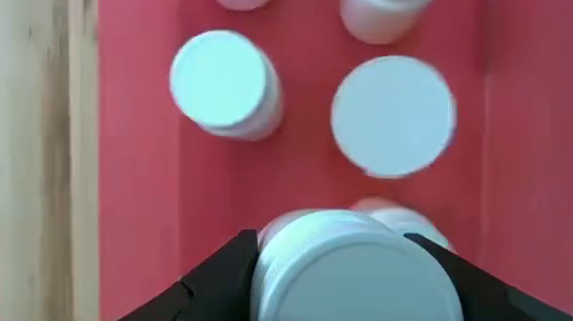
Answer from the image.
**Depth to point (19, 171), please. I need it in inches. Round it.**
9

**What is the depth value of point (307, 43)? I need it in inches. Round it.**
9

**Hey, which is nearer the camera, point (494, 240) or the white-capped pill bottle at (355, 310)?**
white-capped pill bottle at (355, 310)

